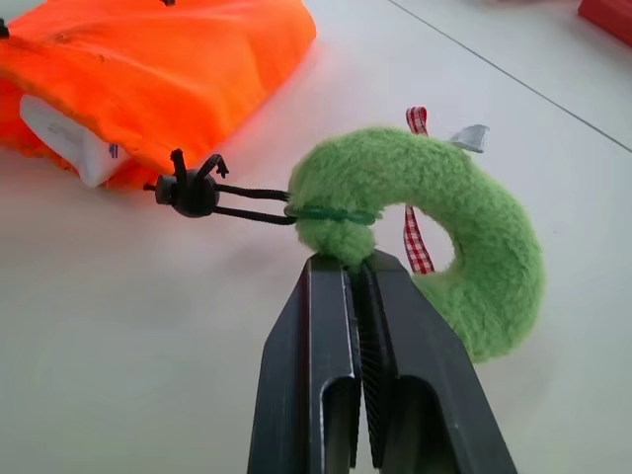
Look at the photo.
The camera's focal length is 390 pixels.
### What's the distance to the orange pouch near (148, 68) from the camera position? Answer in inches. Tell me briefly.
From the lens, the orange pouch near (148, 68) is about 7.1 in away.

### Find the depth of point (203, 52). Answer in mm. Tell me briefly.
The distance from the camera to point (203, 52) is 203 mm.

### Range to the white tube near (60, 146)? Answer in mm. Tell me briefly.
Along the camera's viewing axis, the white tube near (60, 146) is 171 mm out.

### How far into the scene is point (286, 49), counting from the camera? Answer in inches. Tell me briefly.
The camera sees point (286, 49) at a depth of 9.5 in.

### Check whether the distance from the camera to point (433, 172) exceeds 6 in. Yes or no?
no

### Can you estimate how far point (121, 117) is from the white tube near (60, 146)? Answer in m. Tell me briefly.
The distance separating the white tube near (60, 146) and point (121, 117) is roughly 0.032 m.

